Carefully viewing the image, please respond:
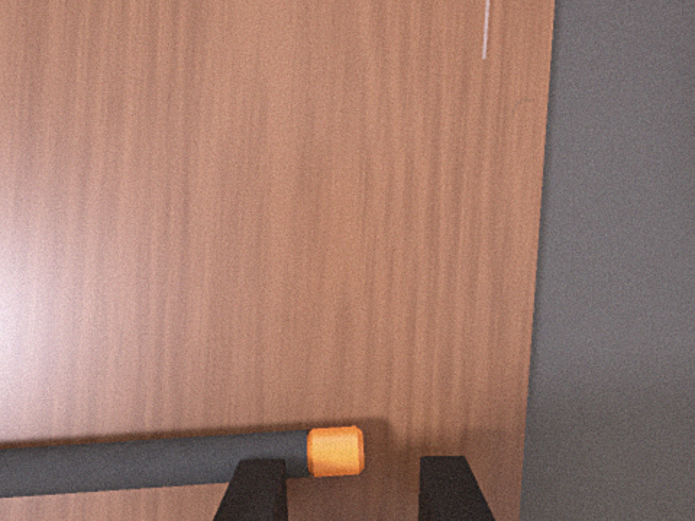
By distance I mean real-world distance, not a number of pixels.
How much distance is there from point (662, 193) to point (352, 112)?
0.062 meters

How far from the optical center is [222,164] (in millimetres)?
106

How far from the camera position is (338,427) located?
105 millimetres

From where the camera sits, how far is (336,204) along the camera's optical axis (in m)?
0.107

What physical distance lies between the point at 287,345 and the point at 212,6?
2.49 inches

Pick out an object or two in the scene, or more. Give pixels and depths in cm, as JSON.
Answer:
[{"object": "pen", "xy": [120, 465], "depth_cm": 9.9}]

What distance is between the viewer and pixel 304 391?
0.354ft

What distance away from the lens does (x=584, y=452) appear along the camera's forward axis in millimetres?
112

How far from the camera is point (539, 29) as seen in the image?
0.107 metres

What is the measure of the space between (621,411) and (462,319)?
37 mm

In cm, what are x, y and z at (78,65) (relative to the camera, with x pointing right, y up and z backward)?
(-4.8, 3.5, -10.5)

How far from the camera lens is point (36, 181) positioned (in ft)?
0.345

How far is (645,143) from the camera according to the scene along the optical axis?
0.363 feet

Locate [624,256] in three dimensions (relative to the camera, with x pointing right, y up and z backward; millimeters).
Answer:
(54, 1, -111)
